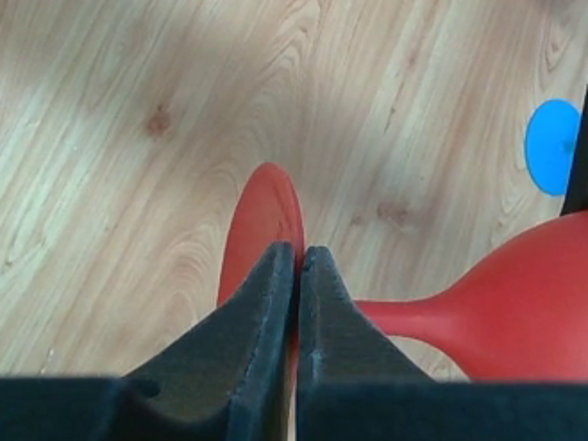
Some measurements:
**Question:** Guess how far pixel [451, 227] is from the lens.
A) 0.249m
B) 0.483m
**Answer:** B)

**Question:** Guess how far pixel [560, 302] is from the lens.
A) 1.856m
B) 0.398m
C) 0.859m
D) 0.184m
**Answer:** D)

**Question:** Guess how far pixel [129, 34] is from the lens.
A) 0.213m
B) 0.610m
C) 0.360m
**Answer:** C)

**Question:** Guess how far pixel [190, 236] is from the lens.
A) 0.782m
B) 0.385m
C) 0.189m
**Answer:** B)

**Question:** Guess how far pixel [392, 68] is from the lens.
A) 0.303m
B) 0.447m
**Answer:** B)

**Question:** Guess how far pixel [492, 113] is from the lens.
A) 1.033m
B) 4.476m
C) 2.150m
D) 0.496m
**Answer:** D)

